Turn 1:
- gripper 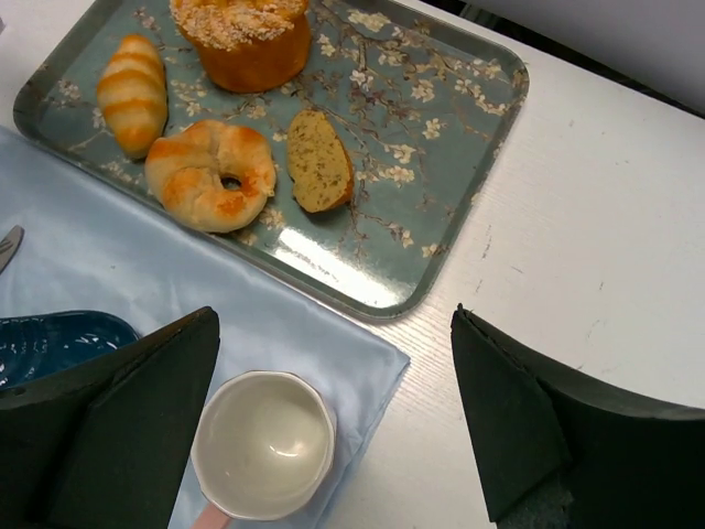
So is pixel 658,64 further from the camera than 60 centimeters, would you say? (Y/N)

N

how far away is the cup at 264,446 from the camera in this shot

33.6 centimeters

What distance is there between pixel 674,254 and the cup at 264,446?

39.6 centimeters

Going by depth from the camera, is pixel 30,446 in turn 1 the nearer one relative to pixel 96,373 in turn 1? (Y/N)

Y

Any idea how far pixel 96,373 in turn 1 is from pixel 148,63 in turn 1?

42.1 centimeters

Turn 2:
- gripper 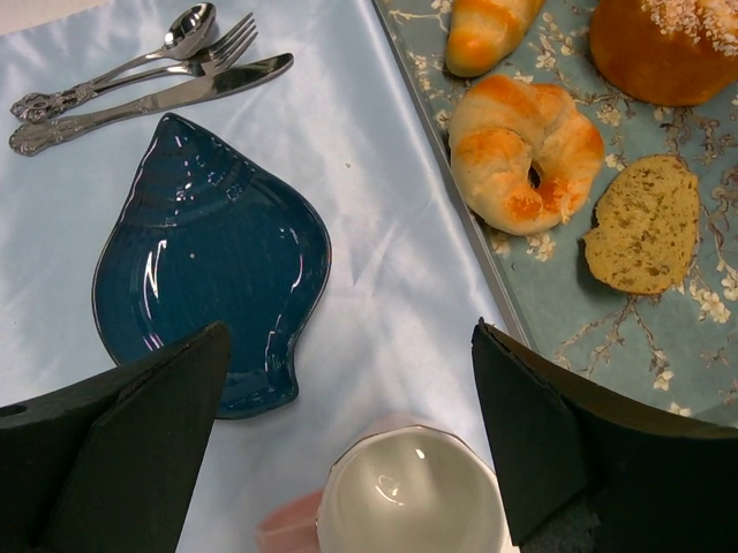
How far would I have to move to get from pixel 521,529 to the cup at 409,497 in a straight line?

20.4 centimeters

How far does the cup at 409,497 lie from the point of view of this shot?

29.1 centimeters

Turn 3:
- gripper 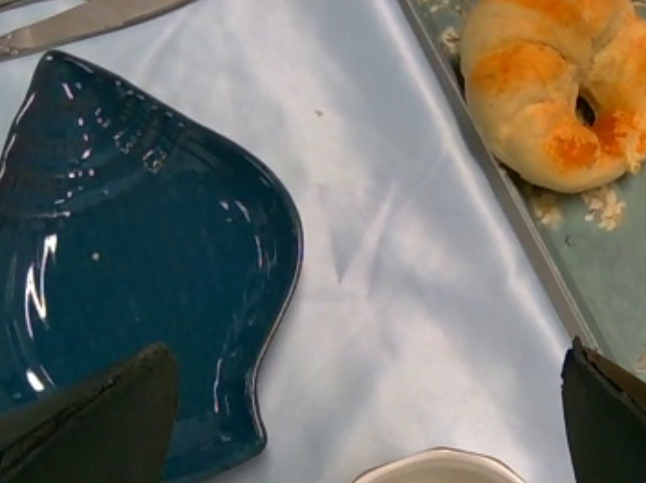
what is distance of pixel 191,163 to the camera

35.5 centimeters

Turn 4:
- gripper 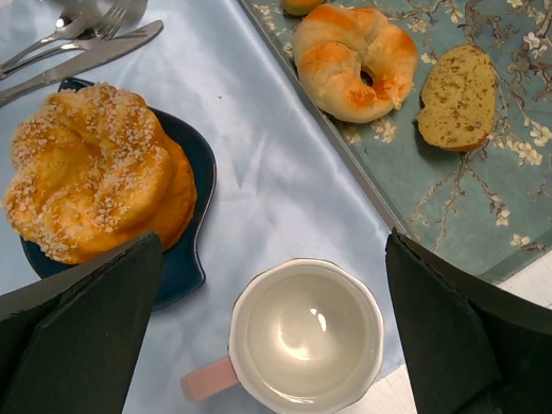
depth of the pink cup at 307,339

31.8 centimeters

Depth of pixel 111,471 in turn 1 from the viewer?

8.0 centimeters

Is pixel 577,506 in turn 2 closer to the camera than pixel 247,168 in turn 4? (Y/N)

Y

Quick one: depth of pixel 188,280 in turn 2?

31.3 centimeters

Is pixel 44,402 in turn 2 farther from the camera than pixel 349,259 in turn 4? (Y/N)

N

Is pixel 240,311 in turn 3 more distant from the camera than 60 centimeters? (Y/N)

N

